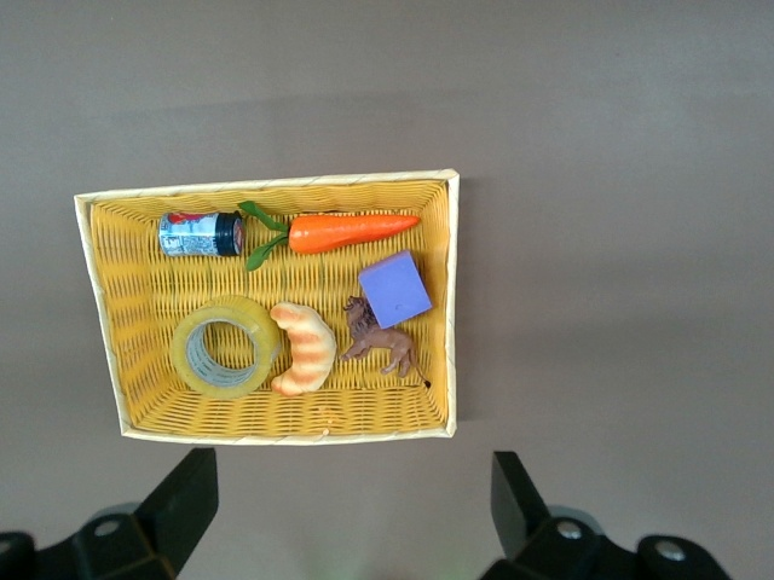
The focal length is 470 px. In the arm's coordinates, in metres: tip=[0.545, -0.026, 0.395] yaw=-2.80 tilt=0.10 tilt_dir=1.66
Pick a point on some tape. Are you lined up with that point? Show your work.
Tape: at (219, 381)
Going straight down, the gripper lands at: (383, 282)
Gap right in the picture: about -0.193 m
Gap up in the picture: about -0.120 m
Picture right, in the arm's axes = (cos(yaw), sin(yaw)) = (cos(-2.80), sin(-2.80)) = (-0.942, -0.335)
Picture up, in the arm's axes = (-sin(yaw), cos(yaw)) = (0.335, -0.942)
Move = gap right * picture right + gap up * picture up = -0.193 * (-0.942, -0.335) + (-0.120) * (0.335, -0.942) = (0.142, 0.178) m
Target = tip + move = (0.545, -0.026) + (0.142, 0.178) = (0.687, 0.152) m
Distance to move = sqrt(0.142^2 + 0.178^2) = 0.228 m
Lined up (within 0.02 m)? 0.228 >= 0.02, so no
